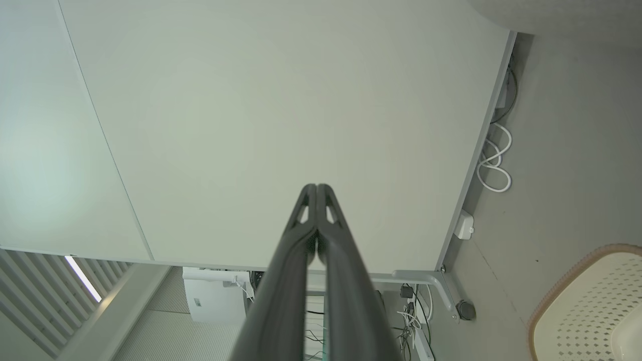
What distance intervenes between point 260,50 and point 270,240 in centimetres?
65.3

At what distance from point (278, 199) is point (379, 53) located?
54.3 cm

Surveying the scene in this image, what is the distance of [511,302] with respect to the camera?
67.0cm

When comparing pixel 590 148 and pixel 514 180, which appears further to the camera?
pixel 514 180

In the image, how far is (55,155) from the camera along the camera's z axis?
0.80 m

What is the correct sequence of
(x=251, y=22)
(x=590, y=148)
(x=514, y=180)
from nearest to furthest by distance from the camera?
1. (x=590, y=148)
2. (x=251, y=22)
3. (x=514, y=180)

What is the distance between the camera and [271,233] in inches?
36.75

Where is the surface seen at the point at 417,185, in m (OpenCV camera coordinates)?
(0.327, 0.019, 0.808)

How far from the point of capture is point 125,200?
0.88 meters

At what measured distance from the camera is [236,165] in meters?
0.80

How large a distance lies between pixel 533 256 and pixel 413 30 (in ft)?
2.11

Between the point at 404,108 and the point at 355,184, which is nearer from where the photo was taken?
the point at 404,108

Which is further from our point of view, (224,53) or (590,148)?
(224,53)

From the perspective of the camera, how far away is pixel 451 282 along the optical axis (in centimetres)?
98.9

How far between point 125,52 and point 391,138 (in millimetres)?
772

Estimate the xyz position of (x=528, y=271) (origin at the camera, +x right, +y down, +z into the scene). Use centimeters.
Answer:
(54.5, 23.6, 61.2)

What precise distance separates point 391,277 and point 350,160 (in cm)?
54.6

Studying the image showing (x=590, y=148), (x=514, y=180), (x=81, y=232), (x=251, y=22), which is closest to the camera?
(x=590, y=148)

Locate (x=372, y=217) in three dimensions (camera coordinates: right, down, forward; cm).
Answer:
(19.4, 13.5, 88.0)

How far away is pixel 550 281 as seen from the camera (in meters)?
0.54

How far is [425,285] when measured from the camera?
1.28 m

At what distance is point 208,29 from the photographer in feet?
2.00

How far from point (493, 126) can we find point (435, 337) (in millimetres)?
992
